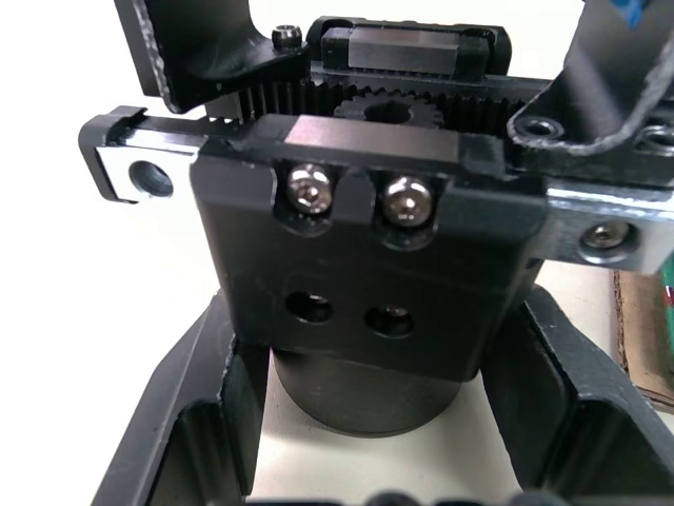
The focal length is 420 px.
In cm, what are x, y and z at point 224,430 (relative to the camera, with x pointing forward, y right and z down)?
(6.0, -1.6, 2.6)

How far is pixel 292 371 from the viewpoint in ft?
0.263

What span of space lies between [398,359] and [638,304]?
88 mm

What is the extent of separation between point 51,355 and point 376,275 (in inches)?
3.56

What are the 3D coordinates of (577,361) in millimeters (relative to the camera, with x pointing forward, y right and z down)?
(60, 35, 16)

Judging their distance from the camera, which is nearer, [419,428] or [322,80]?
[322,80]

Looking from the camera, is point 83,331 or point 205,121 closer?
point 205,121

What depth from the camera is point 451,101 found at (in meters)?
0.067

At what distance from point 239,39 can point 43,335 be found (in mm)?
87

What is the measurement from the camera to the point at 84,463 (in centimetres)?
8.1

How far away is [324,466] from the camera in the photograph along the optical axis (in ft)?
0.273

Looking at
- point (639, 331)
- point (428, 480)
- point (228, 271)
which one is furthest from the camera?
point (639, 331)

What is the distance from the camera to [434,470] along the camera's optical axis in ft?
0.273

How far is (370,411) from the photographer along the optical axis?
0.260 feet

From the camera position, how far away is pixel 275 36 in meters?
0.069

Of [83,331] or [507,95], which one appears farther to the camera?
[83,331]

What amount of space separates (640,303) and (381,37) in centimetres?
9.7

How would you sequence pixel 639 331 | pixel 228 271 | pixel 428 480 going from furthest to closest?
pixel 639 331 → pixel 428 480 → pixel 228 271

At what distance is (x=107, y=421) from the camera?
8.7 cm

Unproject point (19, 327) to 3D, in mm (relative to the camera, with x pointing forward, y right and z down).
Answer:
(104, -81, 20)

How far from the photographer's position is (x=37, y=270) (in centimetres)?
11.9

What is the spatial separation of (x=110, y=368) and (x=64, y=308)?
0.084 ft
